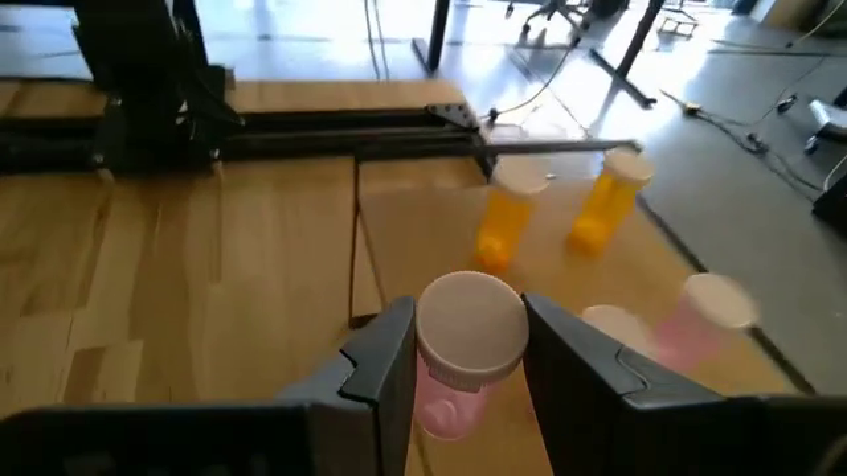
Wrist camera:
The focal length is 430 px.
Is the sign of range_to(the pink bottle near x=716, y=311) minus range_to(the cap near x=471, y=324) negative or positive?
positive
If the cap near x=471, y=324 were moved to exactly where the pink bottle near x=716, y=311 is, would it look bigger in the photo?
no
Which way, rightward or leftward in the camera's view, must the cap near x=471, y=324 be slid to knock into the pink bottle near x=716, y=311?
rightward
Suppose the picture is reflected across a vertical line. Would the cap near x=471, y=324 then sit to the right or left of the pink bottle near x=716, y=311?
right
